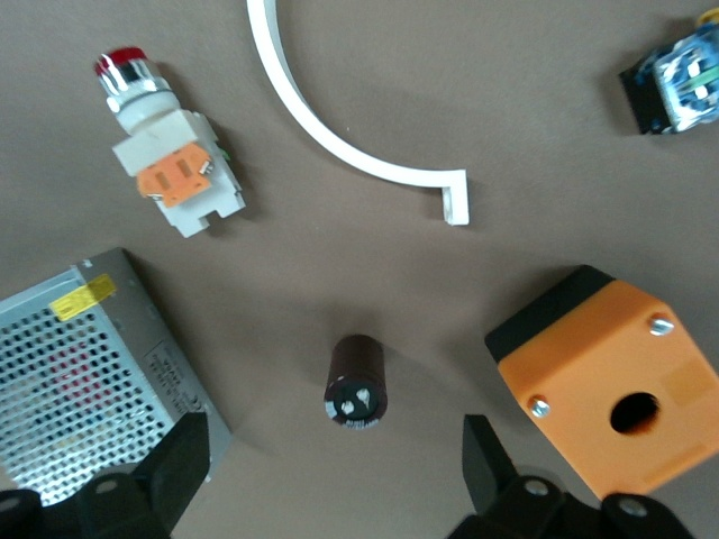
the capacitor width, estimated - 27 mm
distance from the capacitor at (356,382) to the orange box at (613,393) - 110 mm
